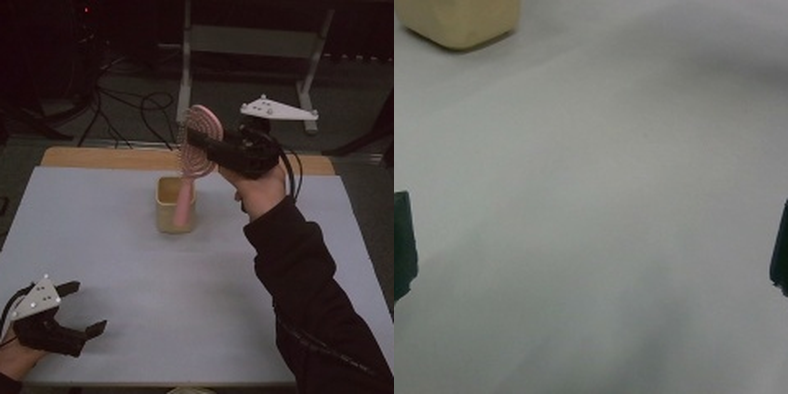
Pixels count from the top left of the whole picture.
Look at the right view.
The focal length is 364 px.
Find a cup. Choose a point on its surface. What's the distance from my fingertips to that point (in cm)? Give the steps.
Where the fingertips would meet: pixel (590, 218), depth ≈ 11.4 cm
Cup: pixel (456, 14), depth ≈ 25.5 cm
Ahead = object depth − fingertip depth = 25.5 − 11.4 = 14.1 cm
Right of the fingertips ≈ -8.2 cm
Down from the fingertips ≈ -13.4 cm
Distance = √(ahead² + right² + down²) = √(14.1² + (-8.2)² + (-13.4)²) = 21.1 cm
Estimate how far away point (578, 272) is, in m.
0.16
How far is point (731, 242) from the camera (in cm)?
18.4
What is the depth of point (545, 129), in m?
0.23
